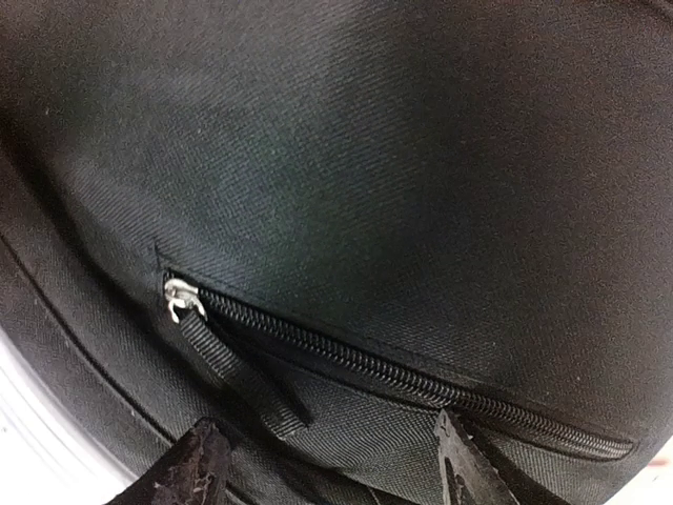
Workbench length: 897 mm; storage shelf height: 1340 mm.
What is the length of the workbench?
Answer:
The workbench is 897 mm long.
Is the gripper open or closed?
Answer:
Open
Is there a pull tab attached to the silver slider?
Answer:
Yes, a ribbed black pull tab hangs from the silver slider.
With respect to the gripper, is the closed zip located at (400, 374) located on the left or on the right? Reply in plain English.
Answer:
In the photo, the closed zip located at (400, 374) is found to the right of the gripper.
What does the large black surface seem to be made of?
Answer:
Woven fabric
